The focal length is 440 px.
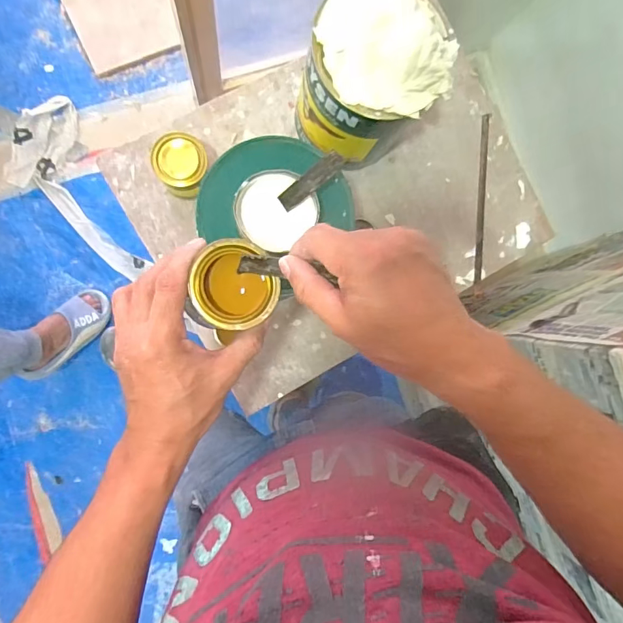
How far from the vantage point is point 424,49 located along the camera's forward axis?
484 millimetres

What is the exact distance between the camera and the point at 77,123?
3.813 ft

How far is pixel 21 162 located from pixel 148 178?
2.403 ft

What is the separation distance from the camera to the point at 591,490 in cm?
27.3

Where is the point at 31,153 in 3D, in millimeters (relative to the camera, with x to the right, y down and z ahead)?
(-730, -412, 1152)

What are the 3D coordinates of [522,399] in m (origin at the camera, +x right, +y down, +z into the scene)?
(0.129, 0.054, 0.271)

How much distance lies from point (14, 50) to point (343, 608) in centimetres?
145.0

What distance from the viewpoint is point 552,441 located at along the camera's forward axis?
272 millimetres

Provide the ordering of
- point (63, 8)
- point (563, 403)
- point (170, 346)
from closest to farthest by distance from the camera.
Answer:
point (563, 403) → point (170, 346) → point (63, 8)

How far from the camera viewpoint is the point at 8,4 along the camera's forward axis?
44.50 inches

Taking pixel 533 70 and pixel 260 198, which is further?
pixel 533 70

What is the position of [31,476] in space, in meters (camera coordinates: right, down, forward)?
(-0.736, 0.433, 1.165)

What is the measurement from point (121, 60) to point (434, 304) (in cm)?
119.5

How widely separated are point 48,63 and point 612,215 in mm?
1523

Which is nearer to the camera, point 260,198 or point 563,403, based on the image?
point 563,403

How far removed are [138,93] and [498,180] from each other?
974 millimetres

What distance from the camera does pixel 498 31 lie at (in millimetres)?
1177

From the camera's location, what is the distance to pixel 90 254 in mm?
1179

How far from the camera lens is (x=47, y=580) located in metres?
0.301

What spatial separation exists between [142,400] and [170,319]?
0.215ft

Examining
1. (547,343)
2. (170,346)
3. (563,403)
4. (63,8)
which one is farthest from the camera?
(63,8)

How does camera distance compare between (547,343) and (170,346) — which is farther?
(547,343)

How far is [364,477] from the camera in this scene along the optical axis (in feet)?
1.034
